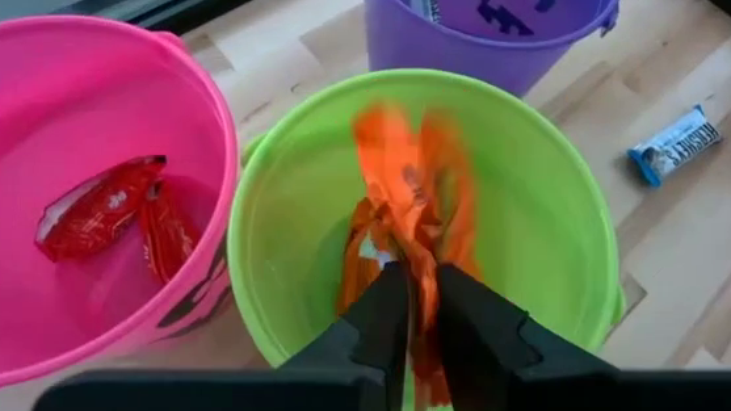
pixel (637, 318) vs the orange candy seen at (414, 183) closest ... orange candy seen at (414, 183)
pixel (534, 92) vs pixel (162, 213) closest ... pixel (162, 213)
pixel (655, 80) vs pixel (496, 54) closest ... pixel (496, 54)
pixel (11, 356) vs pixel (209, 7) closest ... pixel (11, 356)
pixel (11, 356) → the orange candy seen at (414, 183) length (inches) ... 6.8
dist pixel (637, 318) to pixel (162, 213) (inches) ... 11.9
